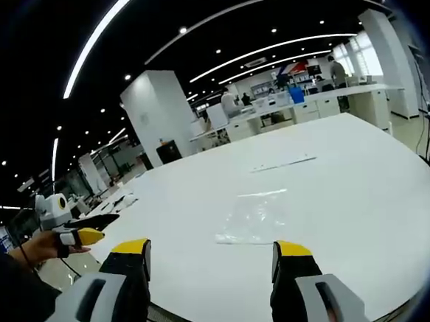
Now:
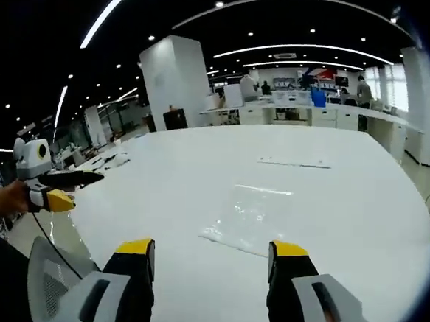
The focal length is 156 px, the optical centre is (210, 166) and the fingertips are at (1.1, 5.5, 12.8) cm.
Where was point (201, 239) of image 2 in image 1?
[218, 245]
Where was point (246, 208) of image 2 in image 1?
[250, 213]
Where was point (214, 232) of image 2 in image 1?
[228, 237]
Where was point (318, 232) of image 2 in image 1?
[317, 215]
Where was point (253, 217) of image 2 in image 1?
[257, 218]
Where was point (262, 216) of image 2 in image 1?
[265, 216]
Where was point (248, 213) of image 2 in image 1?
[253, 216]
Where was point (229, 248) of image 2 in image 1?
[245, 246]
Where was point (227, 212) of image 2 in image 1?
[233, 219]
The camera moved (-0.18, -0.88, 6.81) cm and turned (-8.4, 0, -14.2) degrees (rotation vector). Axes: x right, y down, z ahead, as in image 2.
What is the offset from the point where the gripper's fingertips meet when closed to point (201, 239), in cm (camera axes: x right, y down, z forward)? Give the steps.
In image 1: (218, 245)
Lens distortion: too large to triangulate
Depth ≈ 30.5 cm
Right of the camera ≈ -1.8 cm
Down from the camera ≈ 15.4 cm
From the fingertips = (right, down, depth) − fingertips = (-1.8, 15.4, 30.5) − (1.1, 5.5, 12.8) = (-2.9, 9.9, 17.7) cm
Is that point where the fingertips would close? no
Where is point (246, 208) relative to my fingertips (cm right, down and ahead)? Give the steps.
In image 1: (250, 213)
Lens distortion: too large to triangulate
Depth ≈ 36.6 cm
Right of the camera ≈ 9.0 cm
Down from the camera ≈ 10.4 cm
From the fingertips = (right, down, depth) − fingertips = (9.0, 10.4, 36.6) − (1.1, 5.5, 12.8) = (7.9, 4.9, 23.8) cm
Is that point where the fingertips would close? no
